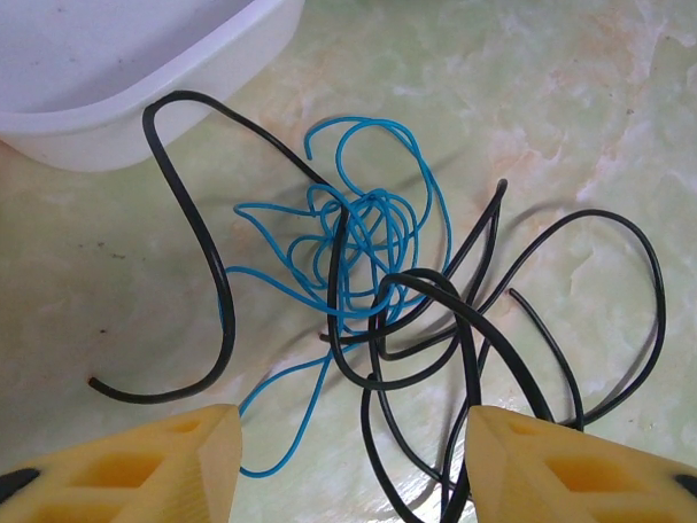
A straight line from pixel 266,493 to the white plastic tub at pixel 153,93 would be 5.9 inches long.
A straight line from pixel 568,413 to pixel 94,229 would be 8.8 inches long.
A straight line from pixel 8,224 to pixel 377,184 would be 6.0 inches long.
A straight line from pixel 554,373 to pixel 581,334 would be 1.0 inches long.
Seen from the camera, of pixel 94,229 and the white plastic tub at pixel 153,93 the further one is pixel 94,229.
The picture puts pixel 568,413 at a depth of 8.3 inches.
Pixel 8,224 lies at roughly 6.9 inches from the camera.
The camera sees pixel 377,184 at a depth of 8.3 inches.
